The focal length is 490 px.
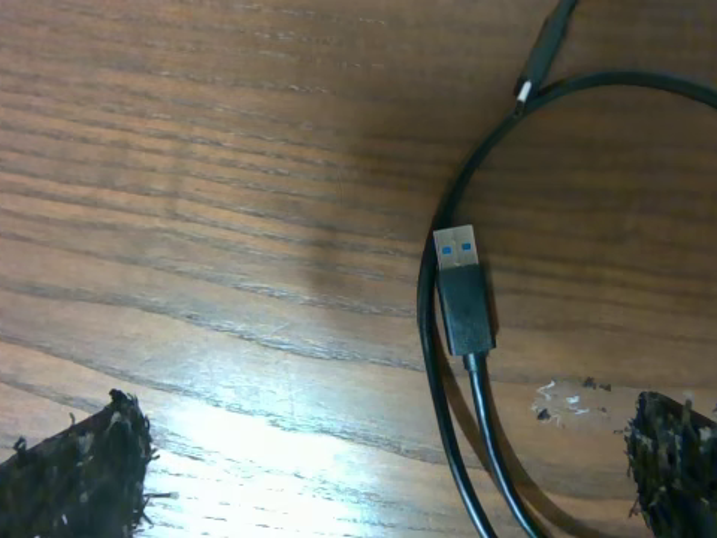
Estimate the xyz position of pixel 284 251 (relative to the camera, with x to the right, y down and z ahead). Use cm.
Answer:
(-2.4, -0.6, 15.8)

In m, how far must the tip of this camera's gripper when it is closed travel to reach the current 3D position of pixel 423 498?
0.079

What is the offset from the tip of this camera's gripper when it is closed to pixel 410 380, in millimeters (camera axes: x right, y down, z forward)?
(13, 2, 63)

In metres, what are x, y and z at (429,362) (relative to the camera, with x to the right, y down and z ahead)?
(0.023, 0.030, 0.155)

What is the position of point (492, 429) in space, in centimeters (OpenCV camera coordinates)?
(4.3, 5.2, 15.5)

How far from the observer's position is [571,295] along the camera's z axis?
5.98 inches

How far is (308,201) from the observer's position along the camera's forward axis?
157 millimetres

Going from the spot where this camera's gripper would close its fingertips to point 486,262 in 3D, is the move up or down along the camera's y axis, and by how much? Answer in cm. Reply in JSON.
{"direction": "up", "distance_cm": 3.7}

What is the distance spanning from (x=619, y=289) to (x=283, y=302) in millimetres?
108

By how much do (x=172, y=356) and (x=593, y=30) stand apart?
170mm

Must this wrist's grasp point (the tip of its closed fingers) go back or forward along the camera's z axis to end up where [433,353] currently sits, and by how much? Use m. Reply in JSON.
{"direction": "forward", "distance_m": 0.060}

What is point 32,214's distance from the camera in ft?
0.538

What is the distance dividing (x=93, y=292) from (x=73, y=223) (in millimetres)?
24

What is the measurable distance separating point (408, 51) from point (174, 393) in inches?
5.31

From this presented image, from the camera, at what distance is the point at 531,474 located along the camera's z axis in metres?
0.157

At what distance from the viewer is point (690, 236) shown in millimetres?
148

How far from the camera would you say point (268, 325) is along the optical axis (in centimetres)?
16.0

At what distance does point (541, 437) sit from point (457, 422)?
2.8 centimetres

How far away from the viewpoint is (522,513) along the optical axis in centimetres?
15.5

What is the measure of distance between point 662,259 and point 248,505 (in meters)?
0.158

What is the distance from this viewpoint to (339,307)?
158 millimetres

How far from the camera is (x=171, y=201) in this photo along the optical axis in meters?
0.160
